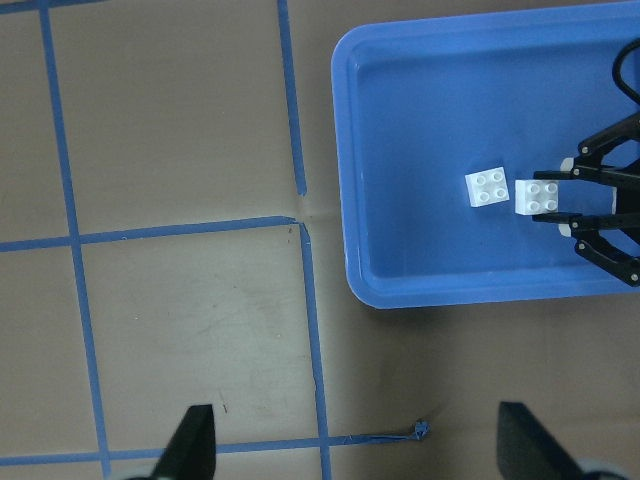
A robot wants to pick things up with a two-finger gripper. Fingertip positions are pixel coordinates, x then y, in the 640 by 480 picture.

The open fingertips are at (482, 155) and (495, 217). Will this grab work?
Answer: Yes

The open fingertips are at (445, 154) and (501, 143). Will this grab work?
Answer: No

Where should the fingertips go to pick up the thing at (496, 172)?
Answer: [[456, 194], [512, 180]]

